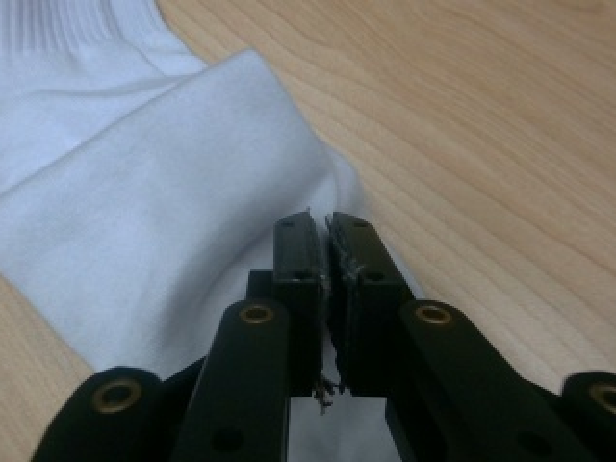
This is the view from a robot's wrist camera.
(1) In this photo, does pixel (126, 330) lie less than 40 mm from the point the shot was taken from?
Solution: no
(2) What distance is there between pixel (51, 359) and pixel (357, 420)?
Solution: approximately 91 mm
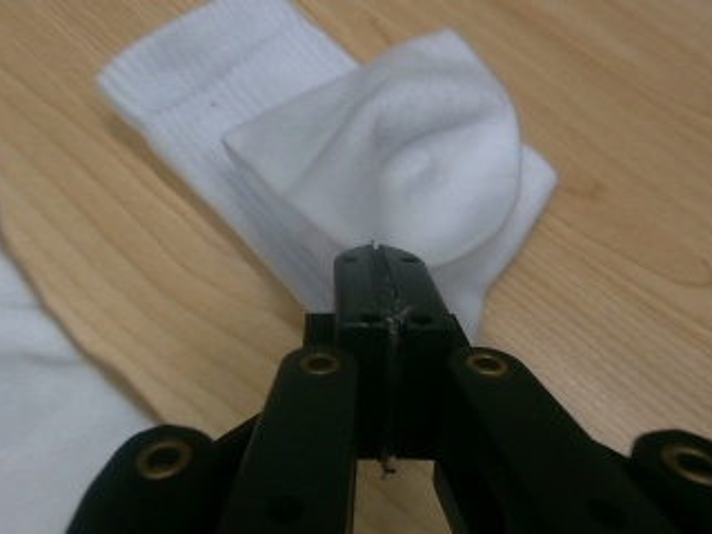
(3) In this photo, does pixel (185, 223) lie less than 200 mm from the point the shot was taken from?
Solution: yes
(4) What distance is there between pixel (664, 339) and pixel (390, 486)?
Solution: approximately 92 mm
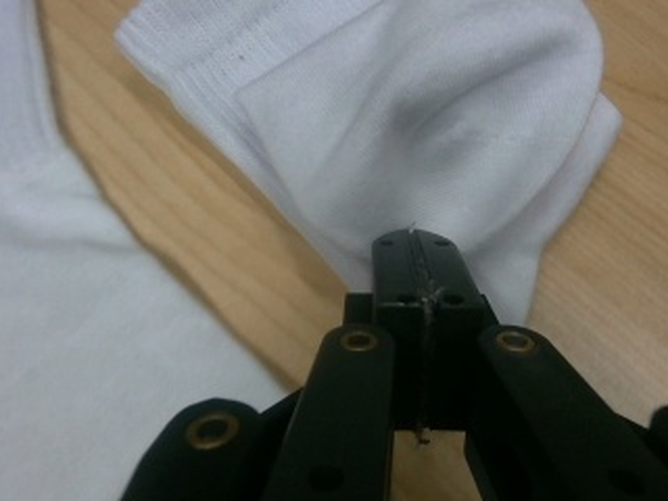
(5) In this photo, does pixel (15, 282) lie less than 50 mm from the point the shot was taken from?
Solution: no
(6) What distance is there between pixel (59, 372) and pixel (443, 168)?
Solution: approximately 99 mm
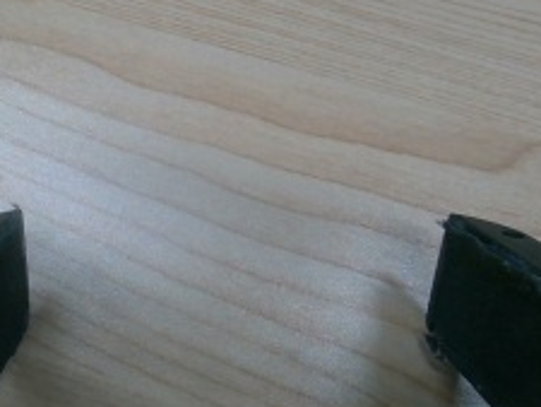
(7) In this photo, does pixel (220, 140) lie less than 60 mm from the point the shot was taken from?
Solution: no
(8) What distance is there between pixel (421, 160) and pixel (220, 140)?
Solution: approximately 47 mm
